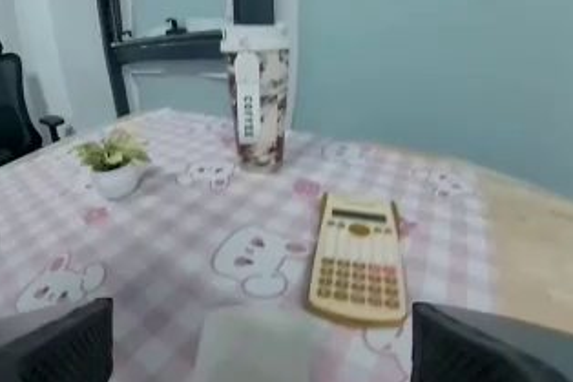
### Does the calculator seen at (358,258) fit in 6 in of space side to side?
Yes

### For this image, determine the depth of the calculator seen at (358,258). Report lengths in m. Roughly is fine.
Around 0.21 m

